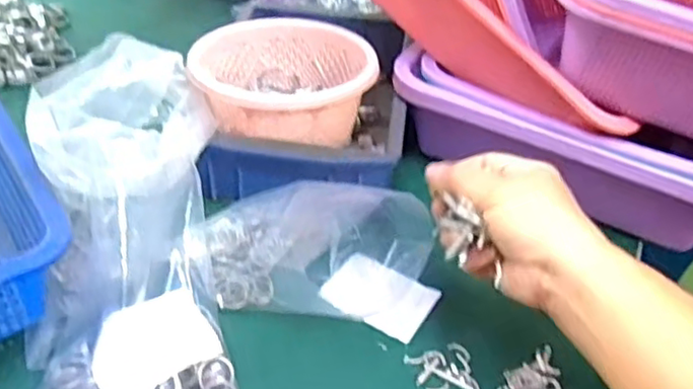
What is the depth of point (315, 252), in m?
0.439
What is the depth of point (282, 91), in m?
0.529
